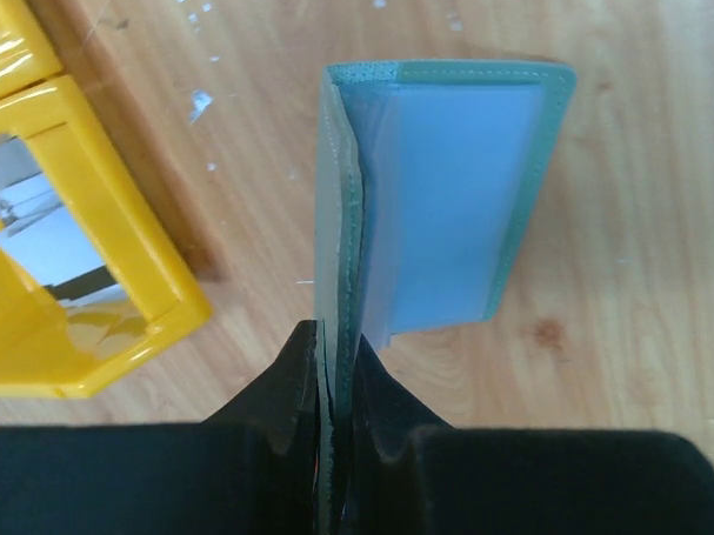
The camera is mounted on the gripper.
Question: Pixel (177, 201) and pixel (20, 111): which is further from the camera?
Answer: pixel (177, 201)

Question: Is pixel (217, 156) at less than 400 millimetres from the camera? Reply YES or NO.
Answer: YES.

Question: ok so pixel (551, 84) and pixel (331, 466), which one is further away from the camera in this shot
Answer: pixel (551, 84)

